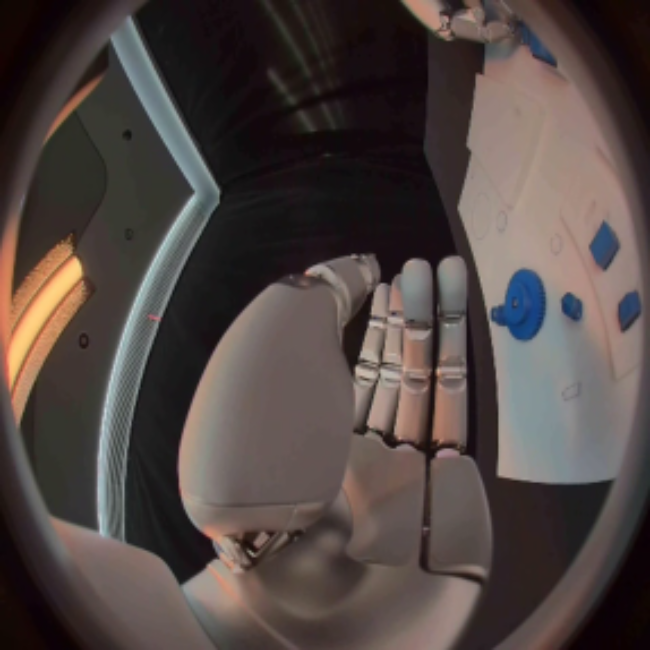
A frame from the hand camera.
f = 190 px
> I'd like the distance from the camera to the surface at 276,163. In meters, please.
approximately 1.247 m
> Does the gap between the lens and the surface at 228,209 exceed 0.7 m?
yes
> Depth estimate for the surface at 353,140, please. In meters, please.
approximately 1.004 m
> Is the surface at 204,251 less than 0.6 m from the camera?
no
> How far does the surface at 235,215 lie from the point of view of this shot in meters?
approximately 1.183 m
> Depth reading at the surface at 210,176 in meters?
approximately 1.257 m
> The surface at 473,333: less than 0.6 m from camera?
yes
